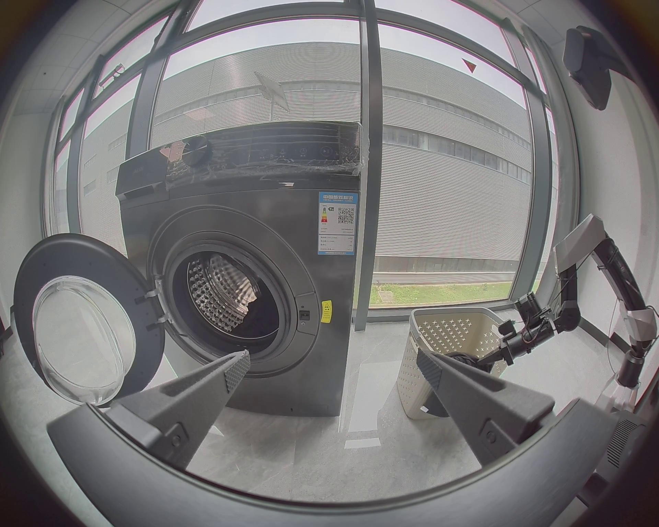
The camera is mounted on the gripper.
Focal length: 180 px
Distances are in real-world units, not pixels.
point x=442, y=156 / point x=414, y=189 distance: 28.7 cm.
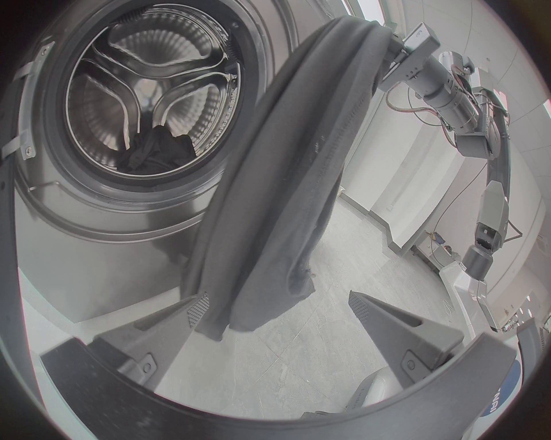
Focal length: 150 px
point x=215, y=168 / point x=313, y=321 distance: 57.4 cm.
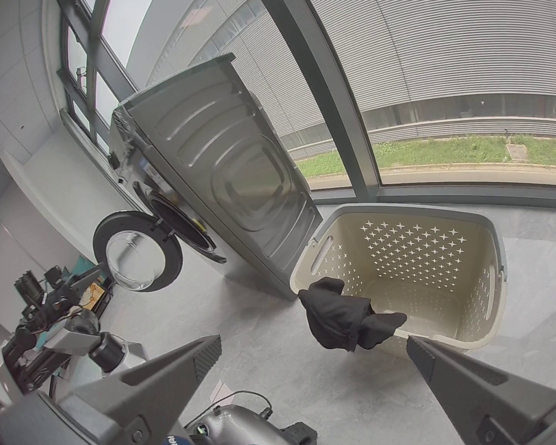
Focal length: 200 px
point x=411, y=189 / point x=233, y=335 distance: 106.7 cm.
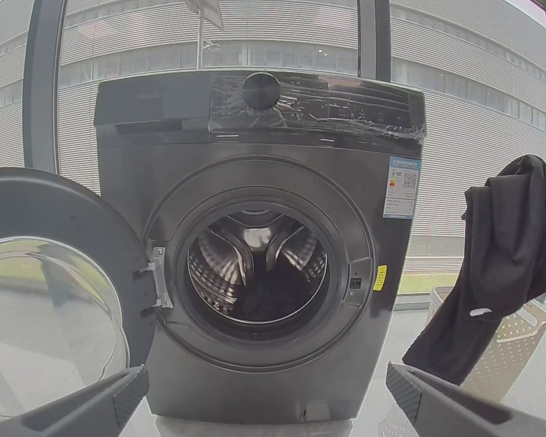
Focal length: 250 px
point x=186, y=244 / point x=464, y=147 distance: 134.7 cm.
